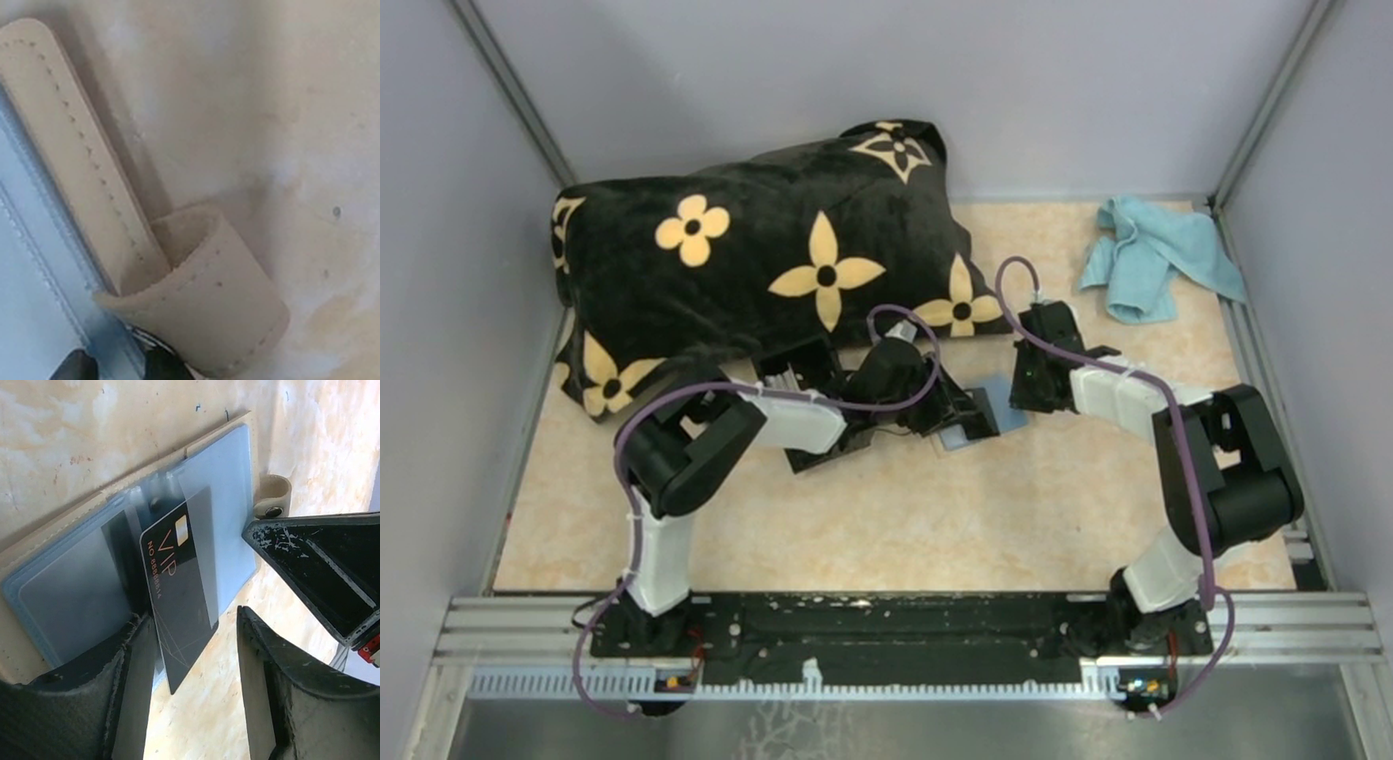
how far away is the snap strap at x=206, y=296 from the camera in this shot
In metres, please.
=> 0.141
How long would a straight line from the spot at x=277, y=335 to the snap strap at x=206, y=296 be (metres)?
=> 0.017
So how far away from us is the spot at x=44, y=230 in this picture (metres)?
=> 0.144
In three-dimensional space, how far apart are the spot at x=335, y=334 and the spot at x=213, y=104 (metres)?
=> 0.047
